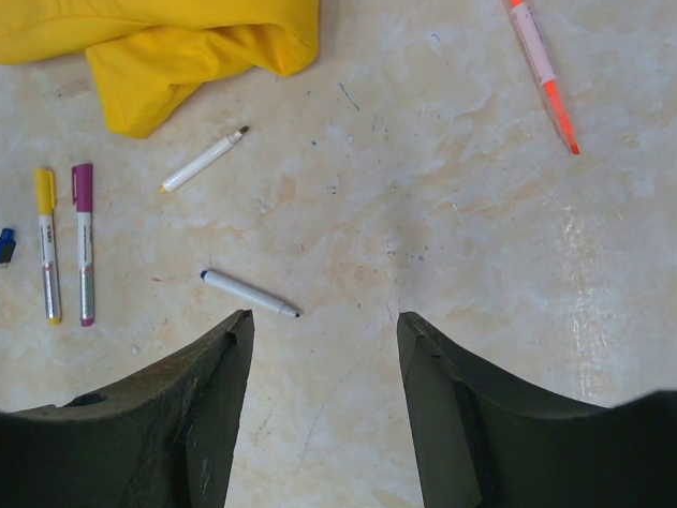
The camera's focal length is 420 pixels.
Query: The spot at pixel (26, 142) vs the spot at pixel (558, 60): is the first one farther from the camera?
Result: yes
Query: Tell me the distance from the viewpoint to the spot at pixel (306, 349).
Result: 0.310m
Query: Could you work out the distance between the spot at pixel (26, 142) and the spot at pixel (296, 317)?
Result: 0.302m
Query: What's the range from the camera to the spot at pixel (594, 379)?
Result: 0.254m
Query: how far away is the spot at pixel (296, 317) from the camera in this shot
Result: 0.311m
